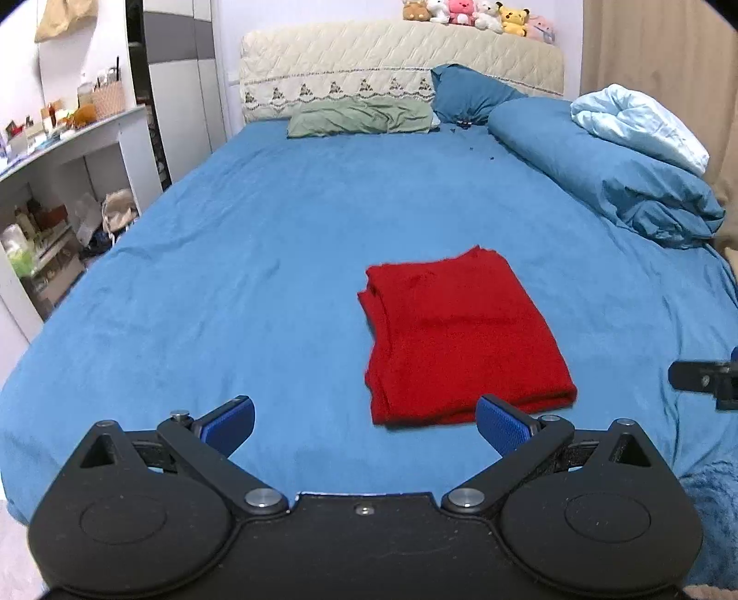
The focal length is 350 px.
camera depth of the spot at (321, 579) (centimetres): 4.3
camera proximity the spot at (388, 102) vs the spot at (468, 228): spot at (468, 228)
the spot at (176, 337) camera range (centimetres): 43.0
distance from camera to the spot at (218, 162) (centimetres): 104.5
